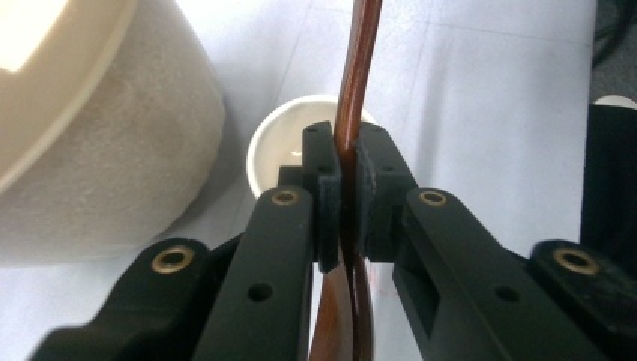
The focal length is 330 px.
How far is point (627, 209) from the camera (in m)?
0.26
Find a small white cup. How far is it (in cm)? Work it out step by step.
Position in the image: (275, 148)
Opposite edges: (248, 175), (329, 95)
Span in pixels = sqrt((329 - 248)^2 + (175 - 95)^2) = 114 px
Real span: about 5.3 cm
Distance = focal length * real span / span in pixels = 330 * 5.3 / 114 = 15.3 cm
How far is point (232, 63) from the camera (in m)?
0.25
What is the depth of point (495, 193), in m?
0.20
